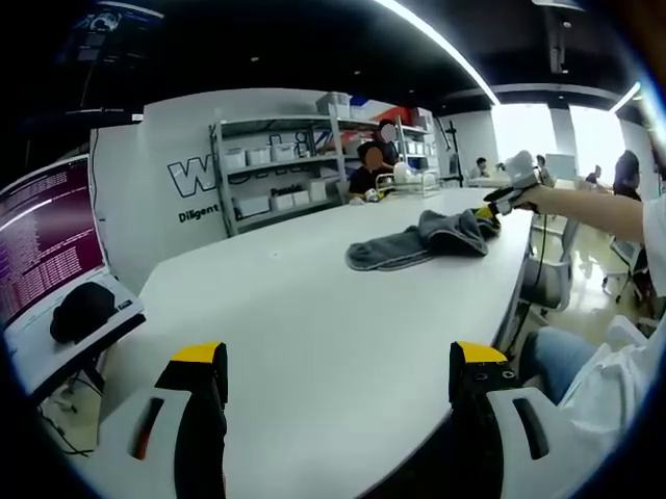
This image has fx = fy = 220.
Depth-wise, the spot at pixel x=373, y=158 or the spot at pixel x=327, y=89: which comes first?
spot at pixel x=373, y=158

how much further is the spot at pixel x=226, y=208 than the spot at pixel x=368, y=233 from the cam
Give it in meters. A rough figure will do. Leave out the unit.
1.7

Can you tell how far the spot at pixel x=153, y=225 is from the camera (meters)? A rough figure will do. Leave out the unit.
1.9

What depth does the camera see the spot at pixel x=167, y=152 at (meters)? A rough figure will do. Leave out the unit.
1.9

Quick one: depth of the spot at pixel x=172, y=109 (meters)? A rough figure will do. Leave out the unit.
1.8

